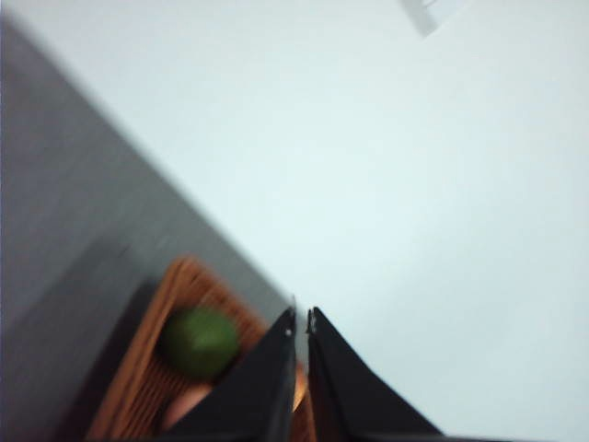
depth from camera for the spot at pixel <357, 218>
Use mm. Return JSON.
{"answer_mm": 769}
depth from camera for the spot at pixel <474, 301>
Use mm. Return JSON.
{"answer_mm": 846}
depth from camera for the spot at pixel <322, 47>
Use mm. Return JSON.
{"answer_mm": 658}
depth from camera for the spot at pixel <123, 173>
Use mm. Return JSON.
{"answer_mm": 587}
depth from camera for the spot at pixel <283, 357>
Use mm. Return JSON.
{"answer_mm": 96}
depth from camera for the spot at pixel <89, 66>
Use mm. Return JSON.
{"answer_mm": 655}
